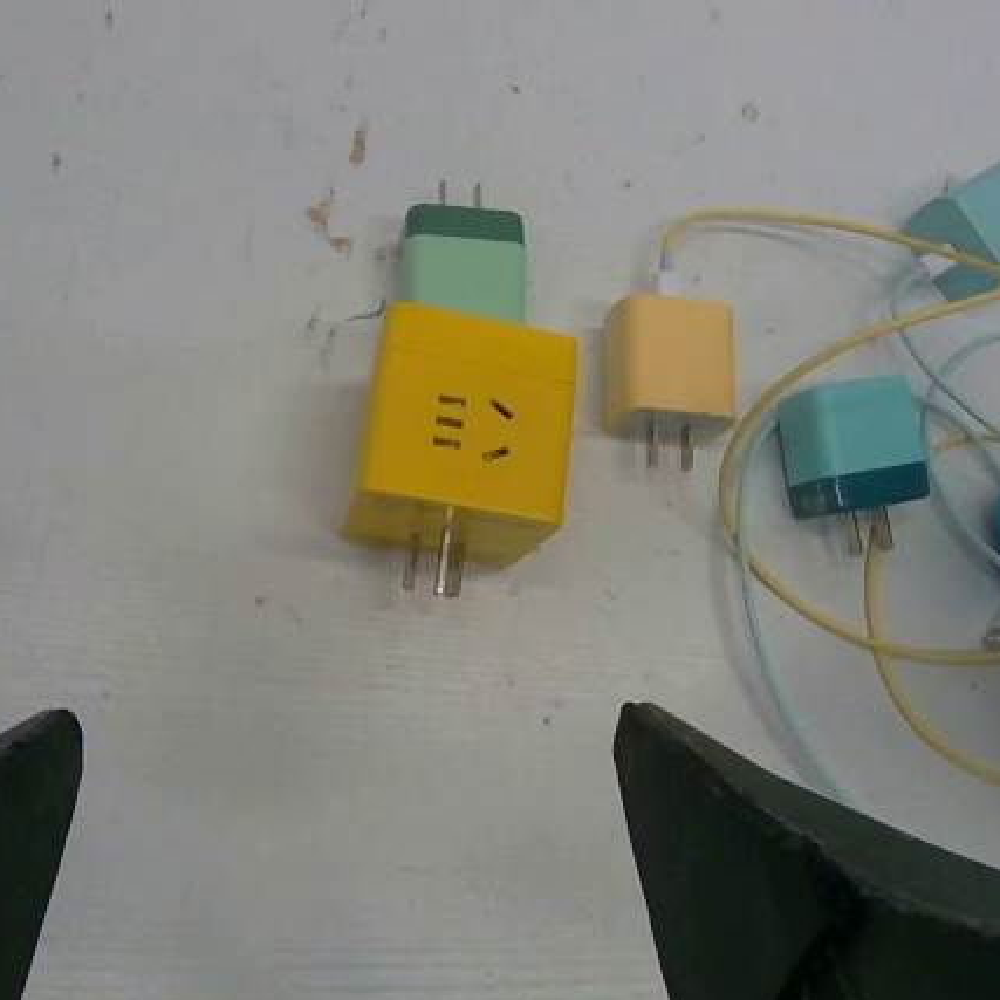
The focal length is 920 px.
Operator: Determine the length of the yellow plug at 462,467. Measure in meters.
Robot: roughly 0.090 m
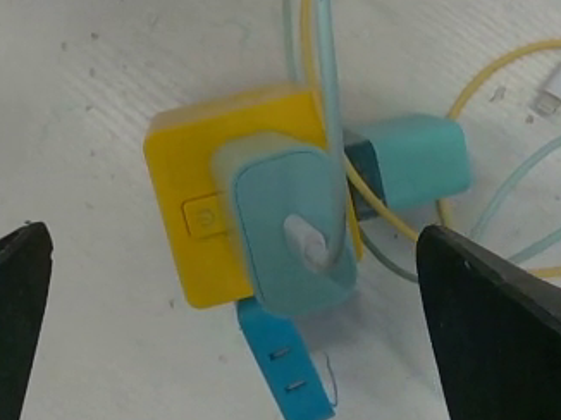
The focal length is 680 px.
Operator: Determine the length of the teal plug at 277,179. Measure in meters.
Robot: roughly 0.051 m
